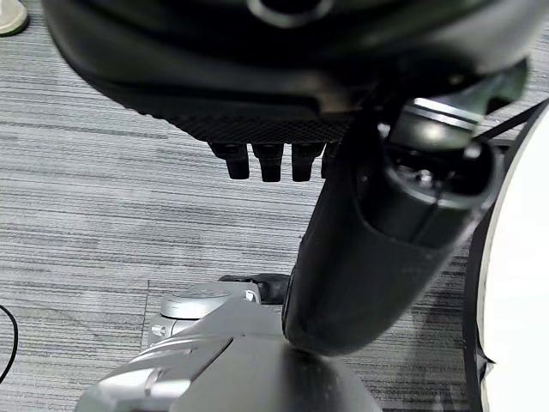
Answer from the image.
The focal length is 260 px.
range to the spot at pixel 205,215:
24.3in.
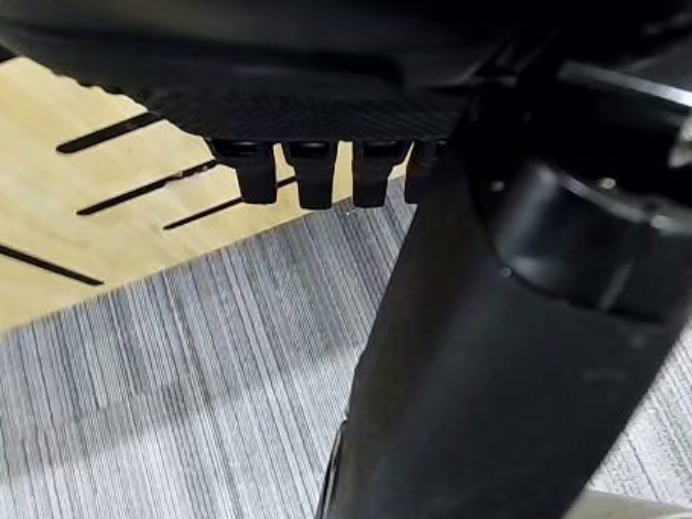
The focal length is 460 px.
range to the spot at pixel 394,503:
3.1in.
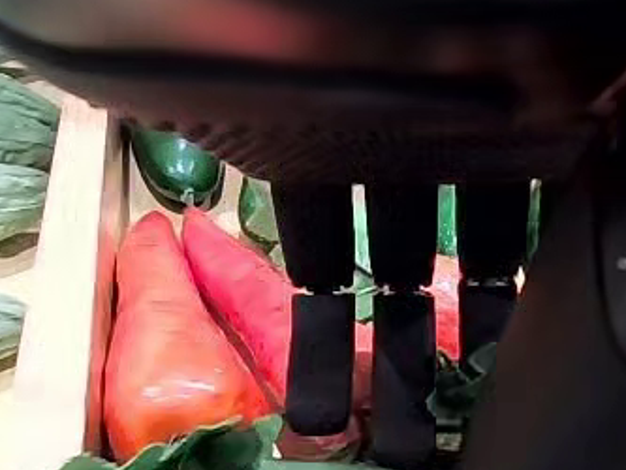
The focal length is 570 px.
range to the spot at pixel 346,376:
4.8in.
